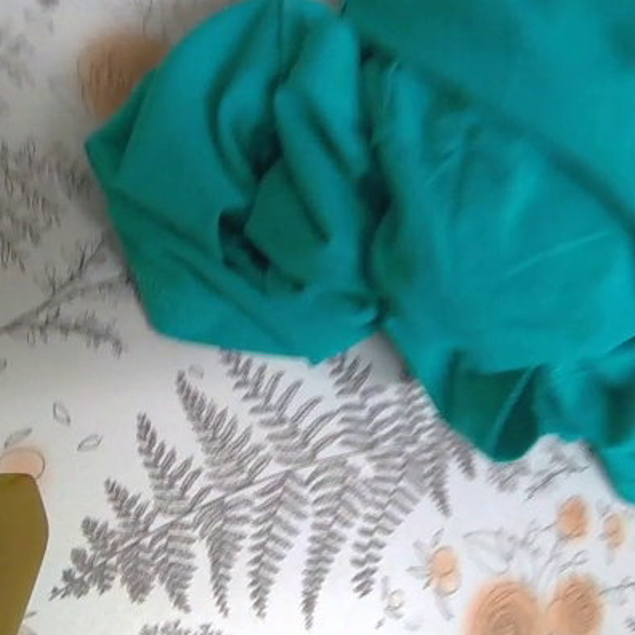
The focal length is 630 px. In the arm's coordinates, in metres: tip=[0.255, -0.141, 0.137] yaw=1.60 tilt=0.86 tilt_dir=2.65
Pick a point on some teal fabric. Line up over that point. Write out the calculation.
Teal fabric: at (536, 164)
Where the gripper would land: (157, 469)
Error right in the picture ≈ 0.077 m
Error up in the picture ≈ 0.083 m
Picture right, in the arm's axes = (cos(yaw), sin(yaw)) = (cos(1.60), sin(1.60)) = (-0.029, 1.000)
Picture up, in the arm's axes = (-sin(yaw), cos(yaw)) = (-1.000, -0.029)
Move = error right · picture right + error up · picture up = 0.077 · (-0.029, 1.000) + 0.083 · (-1.000, -0.029) = (-0.085, 0.075) m
Target = tip + move = (0.255, -0.141) + (-0.085, 0.075) = (0.170, -0.066) m
Distance to move = √((-0.085)² + 0.075²) = 0.113 m
Lined up to begin with (within 0.02 m)? 0.113 ≥ 0.02, so no
